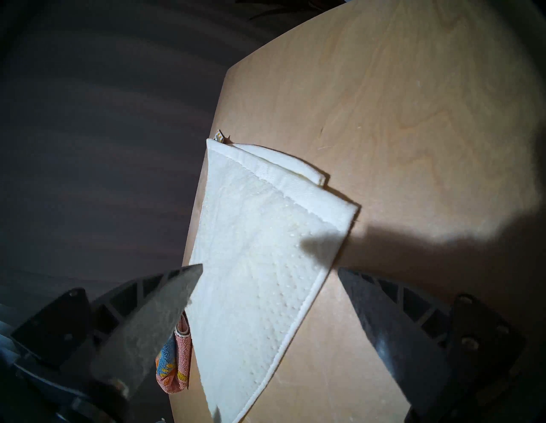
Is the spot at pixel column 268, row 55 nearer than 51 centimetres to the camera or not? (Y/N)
Y.
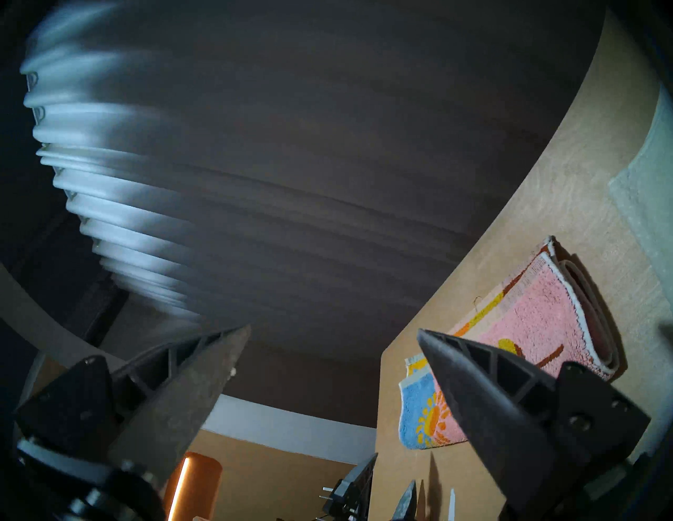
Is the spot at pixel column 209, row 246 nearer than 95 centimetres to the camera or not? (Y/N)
N.
